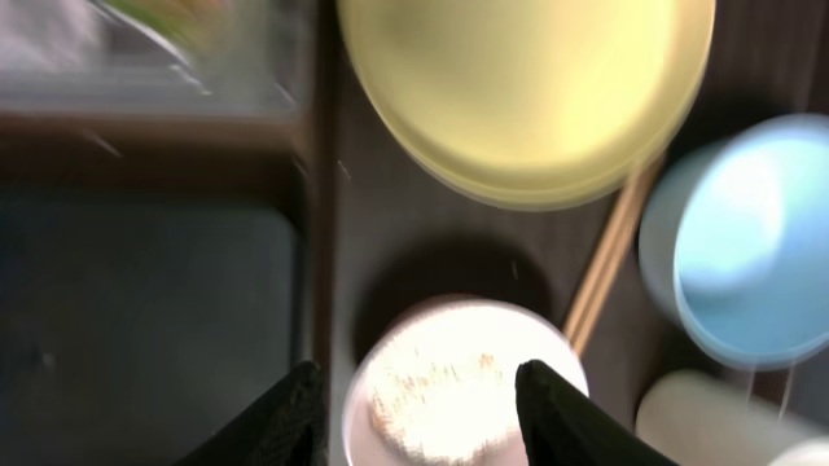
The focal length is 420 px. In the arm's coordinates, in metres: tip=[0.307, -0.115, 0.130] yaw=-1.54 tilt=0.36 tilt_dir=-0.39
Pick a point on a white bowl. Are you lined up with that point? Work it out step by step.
White bowl: pixel (460, 390)
Going straight down, the gripper lands at: (377, 264)
Gap right in the picture ≈ 0.047 m
Gap up in the picture ≈ -0.075 m
Picture right, in the arm's axes = (cos(yaw), sin(yaw)) = (cos(-1.54), sin(-1.54)) = (0.031, -1.000)
Picture up, in the arm's axes = (-sin(yaw), cos(yaw)) = (1.000, 0.031)
Move = gap right · picture right + gap up · picture up = 0.047 · (0.031, -1.000) + (-0.075) · (1.000, 0.031) = (-0.074, -0.049) m
New position = tip + move = (0.307, -0.115) + (-0.074, -0.049) = (0.233, -0.164) m
Length of the move = √((-0.074)² + (-0.049)²) = 0.089 m
Lined up (within 0.02 m)? 0.089 ≥ 0.02, so no
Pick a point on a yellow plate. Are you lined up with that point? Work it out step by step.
Yellow plate: pixel (525, 91)
Going straight down, the gripper lands at: (377, 264)
Gap right in the picture ≈ 0.078 m
Gap up in the picture ≈ 0.093 m
Picture right, in the arm's axes = (cos(yaw), sin(yaw)) = (cos(-1.54), sin(-1.54)) = (0.031, -1.000)
Picture up, in the arm's axes = (-sin(yaw), cos(yaw)) = (1.000, 0.031)
Move = gap right · picture right + gap up · picture up = 0.078 · (0.031, -1.000) + 0.093 · (1.000, 0.031) = (0.095, -0.075) m
New position = tip + move = (0.307, -0.115) + (0.095, -0.075) = (0.402, -0.190) m
Length of the move = √(0.095² + (-0.075)²) = 0.121 m
Lined up (within 0.02 m)? 0.121 ≥ 0.02, so no
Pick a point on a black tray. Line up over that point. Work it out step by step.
Black tray: pixel (144, 325)
Going straight down, the gripper lands at: (377, 264)
Gap right in the picture ≈ -0.121 m
Gap up in the picture ≈ -0.031 m
Picture right, in the arm's axes = (cos(yaw), sin(yaw)) = (cos(-1.54), sin(-1.54)) = (0.031, -1.000)
Picture up, in the arm's axes = (-sin(yaw), cos(yaw)) = (1.000, 0.031)
Move = gap right · picture right + gap up · picture up = -0.121 · (0.031, -1.000) + (-0.031) · (1.000, 0.031) = (-0.035, 0.120) m
New position = tip + move = (0.307, -0.115) + (-0.035, 0.120) = (0.272, 0.005) m
Length of the move = √((-0.035)² + 0.120²) = 0.125 m
Lined up before the move (within 0.02 m)? 0.125 ≥ 0.02, so no
